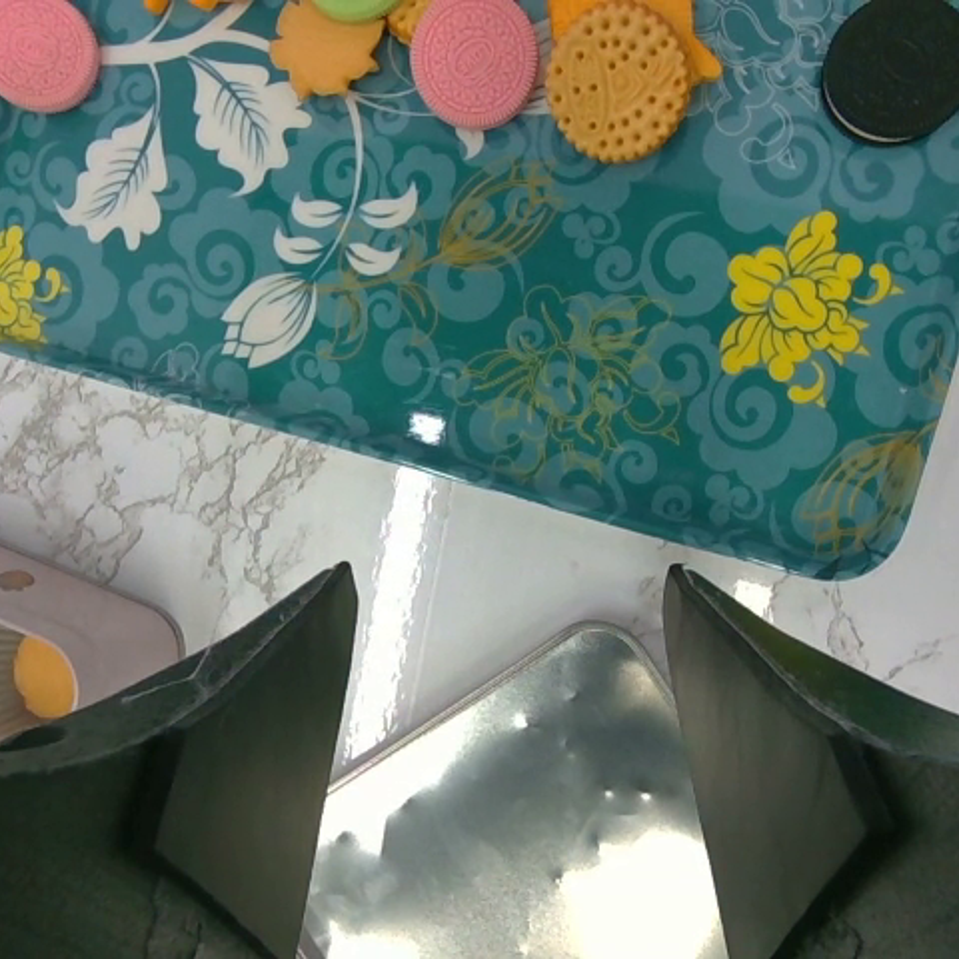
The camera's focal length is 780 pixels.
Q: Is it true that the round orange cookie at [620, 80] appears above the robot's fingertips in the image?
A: yes
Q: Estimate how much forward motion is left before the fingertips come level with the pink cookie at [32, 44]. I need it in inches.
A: 9.6
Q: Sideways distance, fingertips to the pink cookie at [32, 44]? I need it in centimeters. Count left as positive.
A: 18.3
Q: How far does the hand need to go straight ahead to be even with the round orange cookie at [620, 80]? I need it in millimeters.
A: 183
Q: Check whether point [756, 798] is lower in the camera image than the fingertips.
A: yes
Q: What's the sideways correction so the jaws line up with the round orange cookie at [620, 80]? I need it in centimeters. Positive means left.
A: -3.7
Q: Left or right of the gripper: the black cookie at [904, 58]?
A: right
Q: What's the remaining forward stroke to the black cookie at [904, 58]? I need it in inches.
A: 7.1
